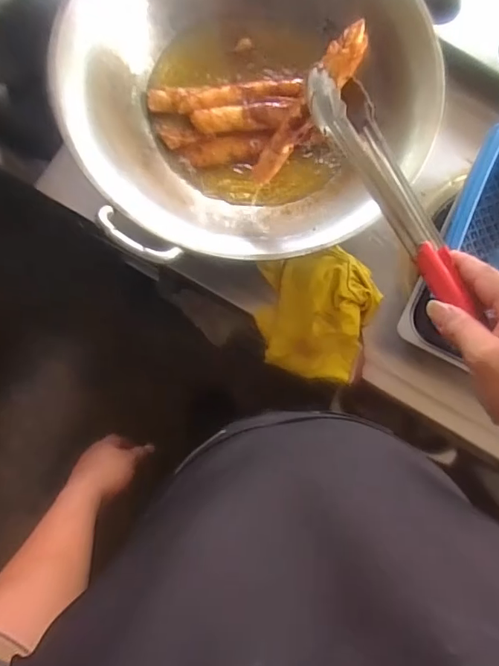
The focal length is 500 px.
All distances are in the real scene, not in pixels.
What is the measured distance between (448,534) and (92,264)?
58.29 inches

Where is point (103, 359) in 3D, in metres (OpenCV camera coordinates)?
(-0.458, 0.085, 1.634)

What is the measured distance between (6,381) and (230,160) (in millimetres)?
1195

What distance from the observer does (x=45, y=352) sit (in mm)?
1587

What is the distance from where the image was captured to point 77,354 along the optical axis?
5.277ft

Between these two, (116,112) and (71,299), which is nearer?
(116,112)

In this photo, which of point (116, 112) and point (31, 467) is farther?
point (31, 467)

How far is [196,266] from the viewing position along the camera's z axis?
2.238 ft

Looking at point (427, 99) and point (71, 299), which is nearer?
point (427, 99)

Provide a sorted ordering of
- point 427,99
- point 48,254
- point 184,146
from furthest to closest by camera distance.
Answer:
1. point 48,254
2. point 184,146
3. point 427,99

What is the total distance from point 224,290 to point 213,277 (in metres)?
0.022

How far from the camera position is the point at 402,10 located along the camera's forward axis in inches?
24.39

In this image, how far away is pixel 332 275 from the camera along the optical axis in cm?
65.9

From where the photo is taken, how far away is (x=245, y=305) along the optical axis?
0.697 m

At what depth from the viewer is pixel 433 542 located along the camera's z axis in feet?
0.886

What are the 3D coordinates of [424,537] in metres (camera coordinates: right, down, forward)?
(0.100, 0.116, 0.276)

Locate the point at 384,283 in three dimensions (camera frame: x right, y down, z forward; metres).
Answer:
(0.194, -0.071, 0.699)

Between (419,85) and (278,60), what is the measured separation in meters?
0.211

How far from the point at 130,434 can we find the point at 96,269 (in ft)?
1.769

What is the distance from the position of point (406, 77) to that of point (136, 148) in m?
0.365

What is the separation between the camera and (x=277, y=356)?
0.685 metres

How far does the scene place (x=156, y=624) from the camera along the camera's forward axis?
24.2 cm

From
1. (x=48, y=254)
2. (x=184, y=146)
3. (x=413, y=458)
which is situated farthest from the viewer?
(x=48, y=254)
